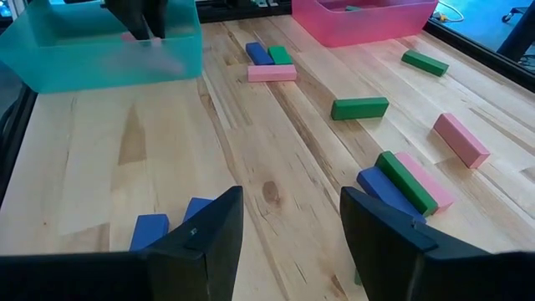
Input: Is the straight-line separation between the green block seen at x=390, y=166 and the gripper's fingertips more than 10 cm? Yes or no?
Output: yes
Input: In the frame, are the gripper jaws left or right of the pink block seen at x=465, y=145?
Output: left
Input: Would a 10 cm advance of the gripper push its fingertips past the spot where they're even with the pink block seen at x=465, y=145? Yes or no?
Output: no
